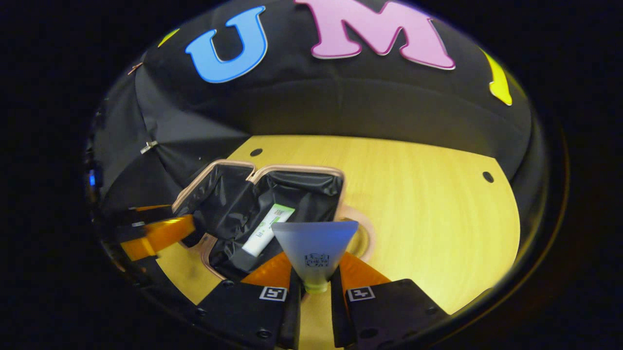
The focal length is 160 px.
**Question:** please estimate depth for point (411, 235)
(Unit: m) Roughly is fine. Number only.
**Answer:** 0.26

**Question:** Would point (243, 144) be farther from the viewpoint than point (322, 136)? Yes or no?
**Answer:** Yes

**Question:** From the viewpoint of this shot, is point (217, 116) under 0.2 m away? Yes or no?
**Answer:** No

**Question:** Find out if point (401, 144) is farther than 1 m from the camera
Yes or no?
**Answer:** No

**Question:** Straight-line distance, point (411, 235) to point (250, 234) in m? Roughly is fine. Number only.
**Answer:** 0.35

